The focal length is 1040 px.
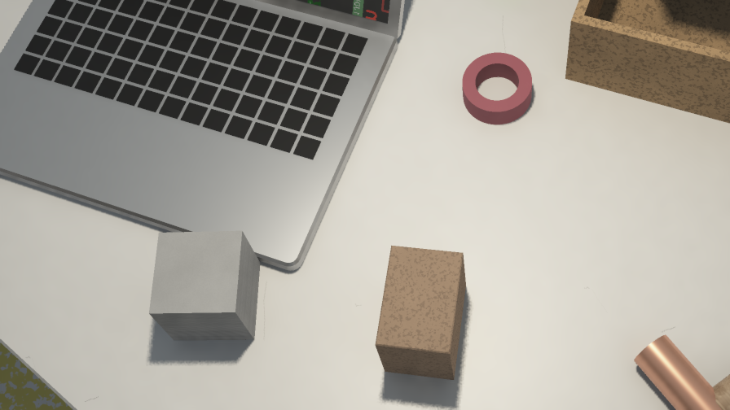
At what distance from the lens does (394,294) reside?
66.3 cm

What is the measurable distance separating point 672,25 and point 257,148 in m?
0.328

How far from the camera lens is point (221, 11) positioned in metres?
0.834

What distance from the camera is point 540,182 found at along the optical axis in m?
0.751

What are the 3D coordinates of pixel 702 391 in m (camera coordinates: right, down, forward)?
(0.210, 0.116, 0.648)

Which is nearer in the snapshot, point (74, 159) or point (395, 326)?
point (395, 326)

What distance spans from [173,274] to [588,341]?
0.919 ft

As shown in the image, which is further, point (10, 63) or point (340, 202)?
point (10, 63)

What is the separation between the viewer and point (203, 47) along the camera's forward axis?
0.821m

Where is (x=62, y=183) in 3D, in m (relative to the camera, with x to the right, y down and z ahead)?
(-0.228, -0.016, 0.785)

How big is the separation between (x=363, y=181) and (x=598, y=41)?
19.5 centimetres

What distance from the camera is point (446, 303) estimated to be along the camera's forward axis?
2.152ft

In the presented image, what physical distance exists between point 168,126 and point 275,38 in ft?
0.358

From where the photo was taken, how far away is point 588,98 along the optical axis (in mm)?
775

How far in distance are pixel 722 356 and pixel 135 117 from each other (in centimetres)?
45.9

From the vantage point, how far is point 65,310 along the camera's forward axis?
753 millimetres

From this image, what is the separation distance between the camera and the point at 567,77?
782 millimetres

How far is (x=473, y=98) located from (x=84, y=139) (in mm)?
298

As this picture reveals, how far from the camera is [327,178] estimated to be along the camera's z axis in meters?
0.759

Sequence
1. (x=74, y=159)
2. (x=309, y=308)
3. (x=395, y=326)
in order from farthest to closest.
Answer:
(x=74, y=159)
(x=309, y=308)
(x=395, y=326)

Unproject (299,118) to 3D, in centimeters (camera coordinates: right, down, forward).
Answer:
(-4.9, -6.5, 78.3)

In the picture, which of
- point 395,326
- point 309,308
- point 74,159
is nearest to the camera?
point 395,326

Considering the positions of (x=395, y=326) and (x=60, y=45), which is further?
(x=60, y=45)
